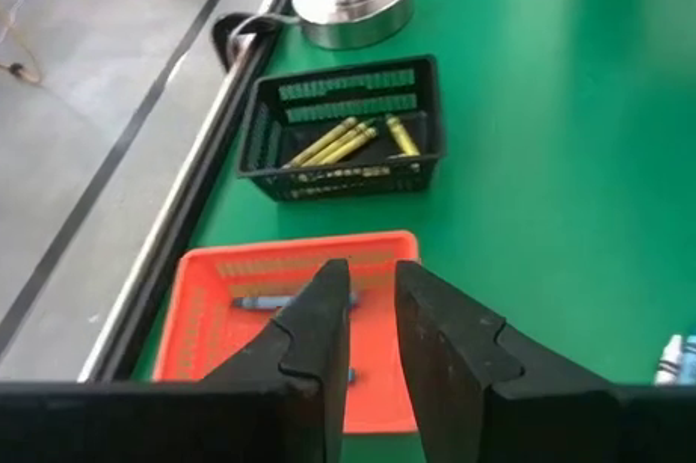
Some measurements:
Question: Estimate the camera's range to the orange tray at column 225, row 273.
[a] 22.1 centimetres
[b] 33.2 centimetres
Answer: [b]

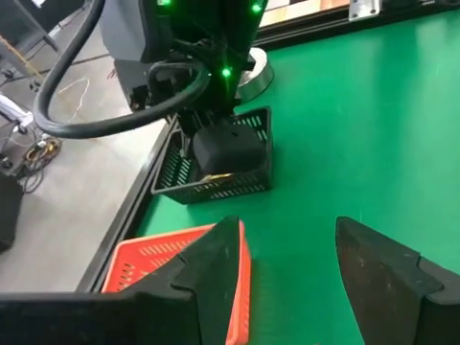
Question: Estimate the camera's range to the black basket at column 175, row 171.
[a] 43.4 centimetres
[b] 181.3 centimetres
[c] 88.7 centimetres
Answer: [a]

